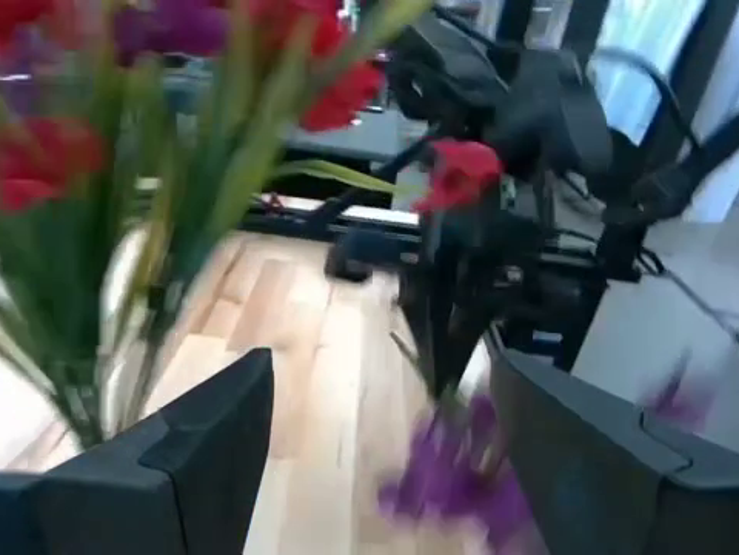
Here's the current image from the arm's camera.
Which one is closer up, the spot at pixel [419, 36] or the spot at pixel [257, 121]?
The spot at pixel [257, 121]
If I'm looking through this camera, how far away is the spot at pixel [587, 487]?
Roughly 7 cm
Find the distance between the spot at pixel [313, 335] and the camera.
Roughly 53 cm
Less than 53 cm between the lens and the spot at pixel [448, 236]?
Yes
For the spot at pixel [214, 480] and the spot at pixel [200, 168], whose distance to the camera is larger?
The spot at pixel [200, 168]
